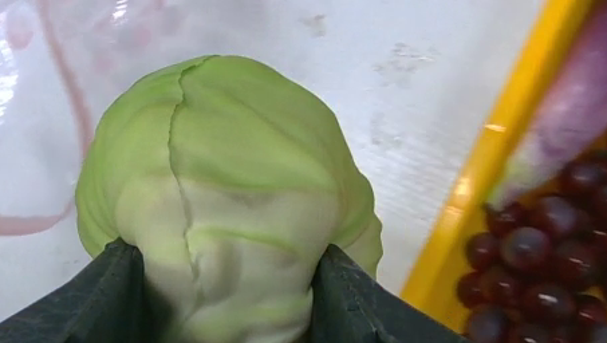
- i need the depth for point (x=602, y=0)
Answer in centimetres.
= 29.4
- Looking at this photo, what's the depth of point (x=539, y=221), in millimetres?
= 279
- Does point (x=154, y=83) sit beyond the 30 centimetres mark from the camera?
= no
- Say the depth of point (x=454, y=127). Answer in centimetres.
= 35.3
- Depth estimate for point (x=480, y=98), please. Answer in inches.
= 13.8
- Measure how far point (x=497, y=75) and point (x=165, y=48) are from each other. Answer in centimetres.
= 23.5
